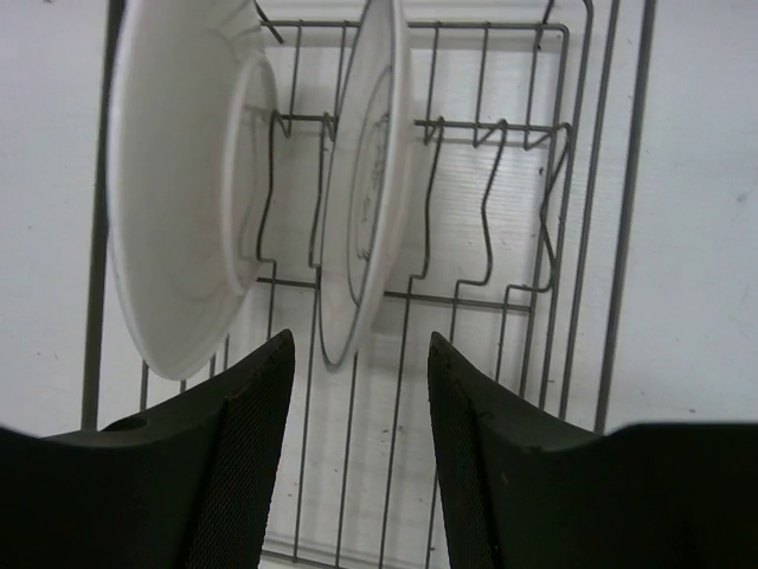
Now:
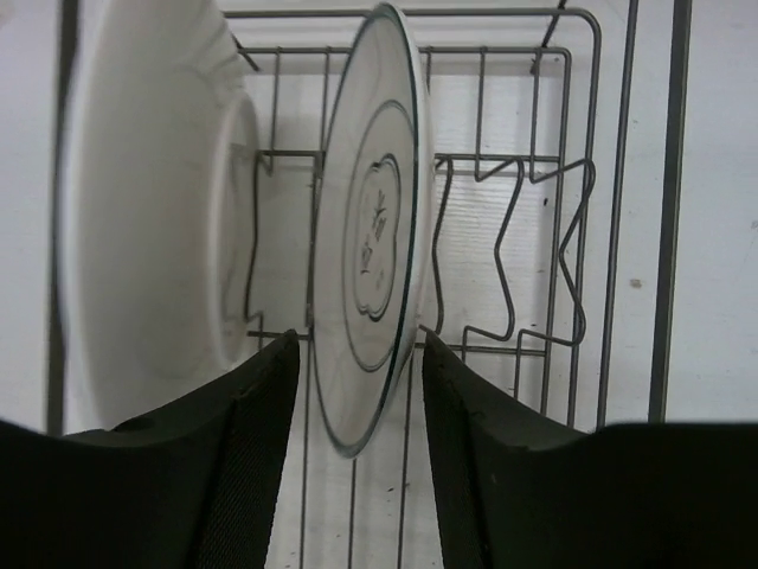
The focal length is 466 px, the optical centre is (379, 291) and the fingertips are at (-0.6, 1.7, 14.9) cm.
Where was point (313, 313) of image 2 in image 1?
[320, 263]
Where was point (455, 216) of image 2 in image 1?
[455, 181]
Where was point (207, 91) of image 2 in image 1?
[229, 53]
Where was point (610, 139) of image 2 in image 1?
[592, 108]
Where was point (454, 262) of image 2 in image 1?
[452, 224]
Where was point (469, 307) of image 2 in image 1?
[464, 267]
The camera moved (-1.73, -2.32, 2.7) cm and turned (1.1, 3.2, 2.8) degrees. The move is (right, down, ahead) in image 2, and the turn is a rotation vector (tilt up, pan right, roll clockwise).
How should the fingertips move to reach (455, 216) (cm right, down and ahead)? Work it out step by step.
Same point in image 1: (455, 181)
Lens distortion: small
Corrected for the turn = (455, 181) rotated by (-1.1, -3.2, -2.8) degrees = (423, 188)
Parallax in x = 423 - 455 = -32 px
Pixels from centre = 423 - 379 = 44 px
Depth = (focal length × move right - pixels from centre × move ahead) / parallax = (466 × (-1.73) - 44 × 2.7) / (-32) = (-806.18 - 118.8) / (-32) = -924.98 / (-32) = 28.9 cm
Right of the camera = (x - centre x) × depth / focal length = (455 - 379) × 28.9 / 466 = 4.7 cm
Down from the camera = (y - centre y) × depth / focal length = (216 - 291) × 28.9 / 466 = -4.7 cm
From the fingertips = (right, down, depth) - fingertips = (4.7, -4.7, 28.9) - (-0.6, 1.7, 14.9) = (5.3, -6.4, 14.0) cm
If I closed now, would that point be between the fingertips? no
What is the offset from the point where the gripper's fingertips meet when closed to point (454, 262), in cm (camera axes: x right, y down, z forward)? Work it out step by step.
Same point in image 1: (452, 224)
Lens distortion: small
Corrected for the turn = (452, 224) rotated by (-1.1, -3.2, -2.8) degrees = (422, 231)
Parallax in x = 422 - 454 = -32 px
Pixels from centre = 422 - 379 = 43 px
Depth = (focal length × move right - pixels from centre × move ahead) / parallax = (466 × (-1.73) - 43 × 2.7) / (-32) = (-806.18 - 116.1) / (-32) = -922.28 / (-32) = 28.8 cm
Right of the camera = (x - centre x) × depth / focal length = (454 - 379) × 28.8 / 466 = 4.6 cm
Down from the camera = (y - centre y) × depth / focal length = (262 - 291) × 28.8 / 466 = -1.8 cm
From the fingertips = (right, down, depth) - fingertips = (4.6, -1.8, 28.8) - (-0.6, 1.7, 14.9) = (5.2, -3.5, 13.9) cm
If I closed now, would that point be between the fingertips? no
